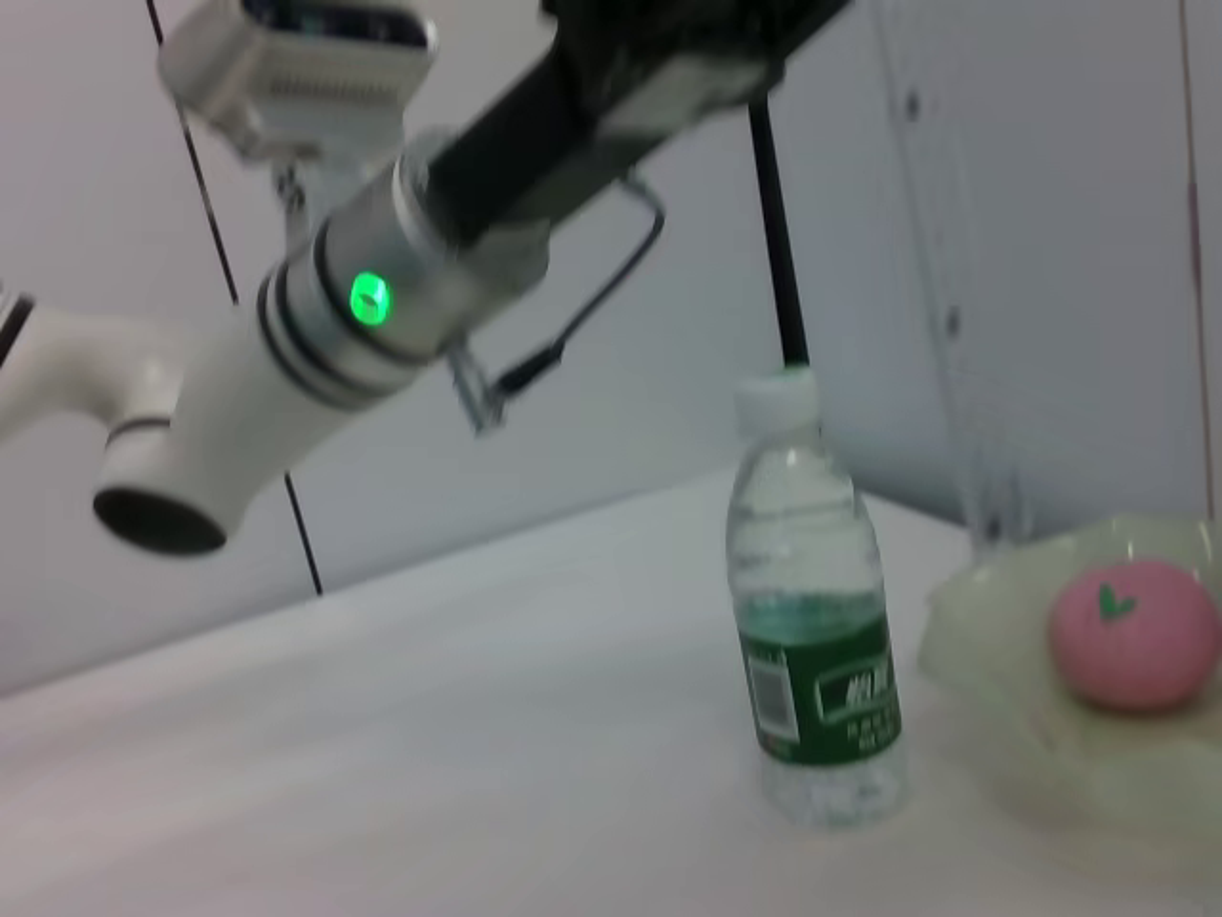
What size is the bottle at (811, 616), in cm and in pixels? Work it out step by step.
Real size ≈ 18.1 cm
Opposite edges: (777, 378), (841, 826)
Apparent size = sqrt((841 - 777)^2 + (826 - 378)^2) = 453 px
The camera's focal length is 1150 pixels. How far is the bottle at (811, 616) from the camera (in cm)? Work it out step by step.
Depth = focal length * real size / apparent size = 1150 * 18.1 / 453 = 45.9 cm
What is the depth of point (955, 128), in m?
0.677
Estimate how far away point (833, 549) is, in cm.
43.7
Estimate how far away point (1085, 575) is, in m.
0.514
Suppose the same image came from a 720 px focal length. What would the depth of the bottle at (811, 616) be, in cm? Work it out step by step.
Depth = focal length * real size / apparent size = 720 * 18.1 / 453 = 28.8 cm
